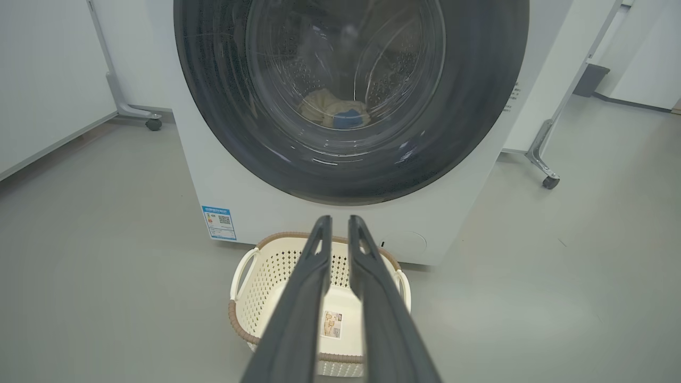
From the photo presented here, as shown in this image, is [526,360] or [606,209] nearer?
[526,360]

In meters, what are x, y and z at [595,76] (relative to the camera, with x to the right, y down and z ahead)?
(2.542, -1.091, 2.435)

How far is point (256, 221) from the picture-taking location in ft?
1.951

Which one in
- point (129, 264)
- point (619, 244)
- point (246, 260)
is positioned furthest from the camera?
point (619, 244)

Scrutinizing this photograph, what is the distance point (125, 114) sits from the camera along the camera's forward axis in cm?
113.9

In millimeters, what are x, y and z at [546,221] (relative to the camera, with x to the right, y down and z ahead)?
(715, 123, 876)

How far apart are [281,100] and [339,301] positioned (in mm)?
432

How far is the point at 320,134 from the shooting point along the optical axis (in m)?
0.483

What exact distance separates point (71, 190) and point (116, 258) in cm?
40.0

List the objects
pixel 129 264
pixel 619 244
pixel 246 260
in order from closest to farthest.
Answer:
pixel 246 260 < pixel 129 264 < pixel 619 244

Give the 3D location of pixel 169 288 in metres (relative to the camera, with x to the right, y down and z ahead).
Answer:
(-0.378, 0.229, 0.571)

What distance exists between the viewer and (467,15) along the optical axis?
1.052ft

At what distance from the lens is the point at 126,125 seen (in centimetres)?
118.6

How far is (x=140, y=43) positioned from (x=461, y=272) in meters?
1.371

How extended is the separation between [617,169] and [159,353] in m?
1.985

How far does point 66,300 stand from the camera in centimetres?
52.6

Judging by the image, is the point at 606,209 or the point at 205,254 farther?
the point at 606,209

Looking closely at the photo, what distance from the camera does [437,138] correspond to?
0.408m

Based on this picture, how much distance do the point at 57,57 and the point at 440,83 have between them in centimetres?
123.9

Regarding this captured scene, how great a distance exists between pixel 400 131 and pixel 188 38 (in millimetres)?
343

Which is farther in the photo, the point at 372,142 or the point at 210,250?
the point at 210,250

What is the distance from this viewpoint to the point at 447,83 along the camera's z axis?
37.8 cm

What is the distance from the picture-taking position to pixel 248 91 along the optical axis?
0.419 m
